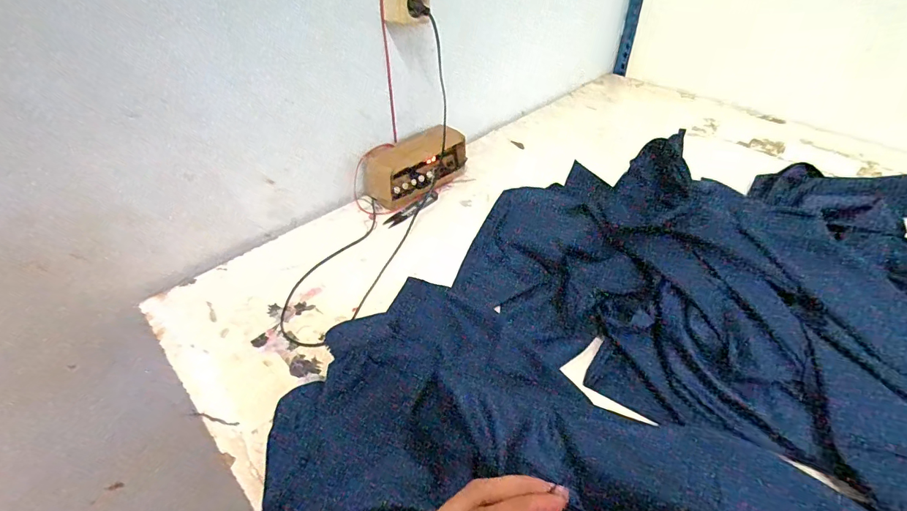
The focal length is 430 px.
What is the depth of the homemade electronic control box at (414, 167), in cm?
76.1
